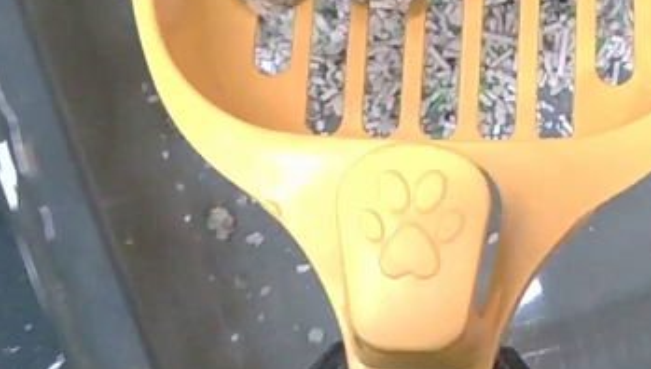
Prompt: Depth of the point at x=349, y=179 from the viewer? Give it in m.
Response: Close to 0.115 m.

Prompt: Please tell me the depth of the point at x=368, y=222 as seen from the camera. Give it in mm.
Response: I'd estimate 113 mm.

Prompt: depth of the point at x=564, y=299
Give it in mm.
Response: Roughly 243 mm from the viewpoint.

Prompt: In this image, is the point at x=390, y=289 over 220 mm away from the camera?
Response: No.

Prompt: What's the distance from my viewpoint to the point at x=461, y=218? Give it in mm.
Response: 111 mm.

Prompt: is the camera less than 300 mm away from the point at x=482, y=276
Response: Yes.

